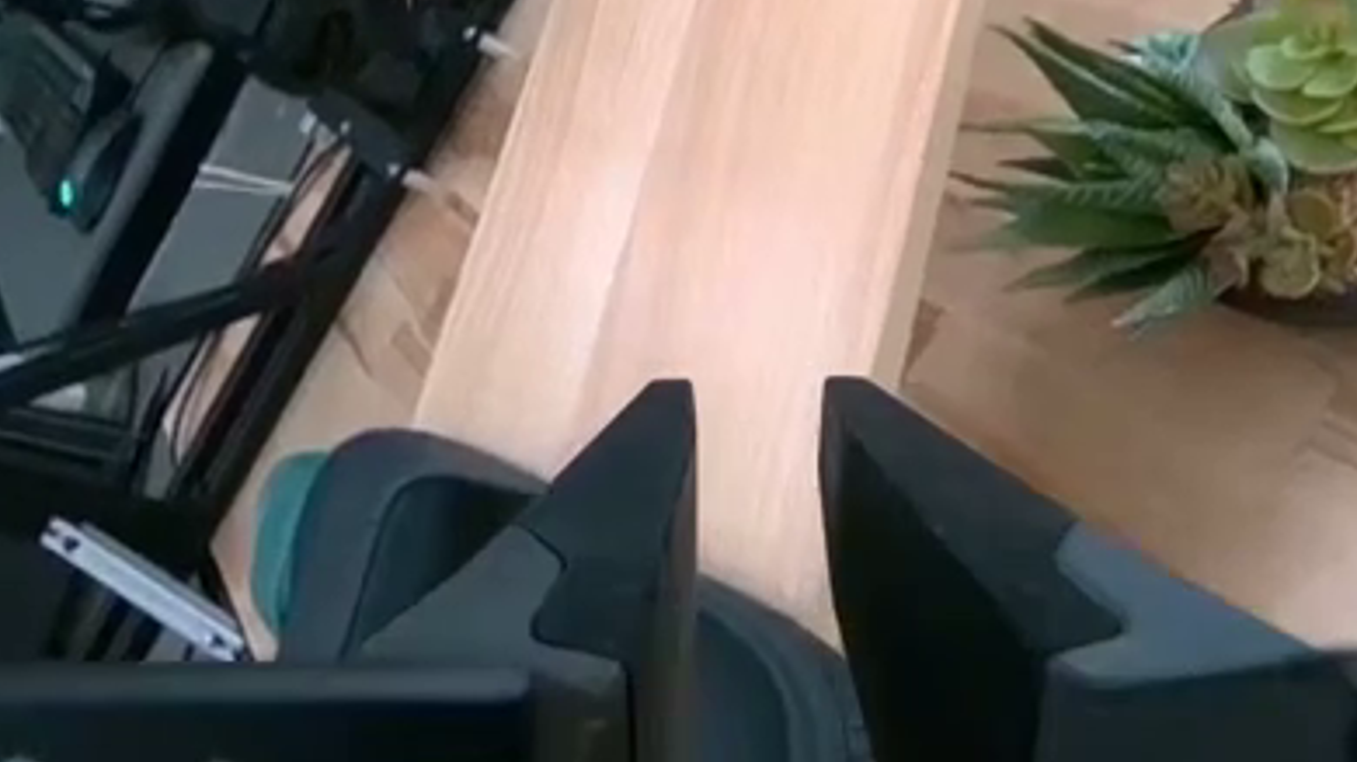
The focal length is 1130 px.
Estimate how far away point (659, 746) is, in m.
0.073
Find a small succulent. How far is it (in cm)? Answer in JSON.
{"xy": [1153, 193], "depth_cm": 30.1}
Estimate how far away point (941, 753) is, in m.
0.075
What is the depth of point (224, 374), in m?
0.883
